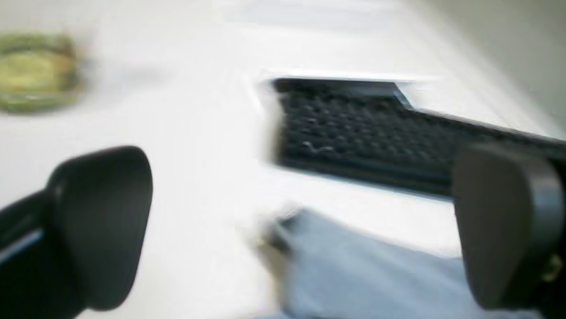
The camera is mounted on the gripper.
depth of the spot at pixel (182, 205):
30 cm
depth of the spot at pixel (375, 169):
35 cm
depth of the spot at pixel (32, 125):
32 cm
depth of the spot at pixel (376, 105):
43 cm
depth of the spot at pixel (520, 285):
6 cm
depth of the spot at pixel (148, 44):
44 cm
